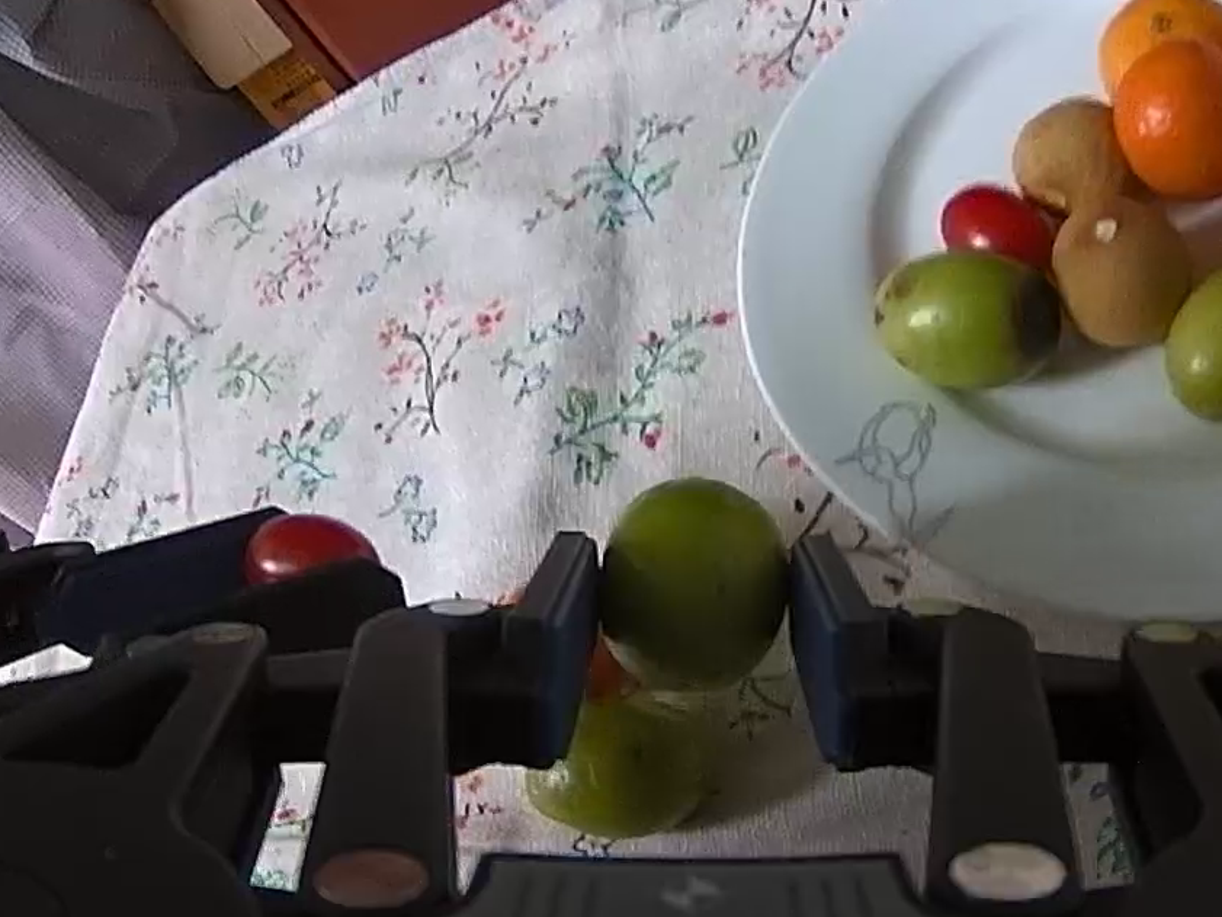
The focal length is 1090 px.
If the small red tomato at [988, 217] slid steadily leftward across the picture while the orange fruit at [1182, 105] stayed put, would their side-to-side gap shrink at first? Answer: no
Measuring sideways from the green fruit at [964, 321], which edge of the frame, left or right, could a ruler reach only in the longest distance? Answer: left
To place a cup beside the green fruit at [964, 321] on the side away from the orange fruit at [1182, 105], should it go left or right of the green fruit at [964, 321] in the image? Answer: left
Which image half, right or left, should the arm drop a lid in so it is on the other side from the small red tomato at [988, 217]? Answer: left
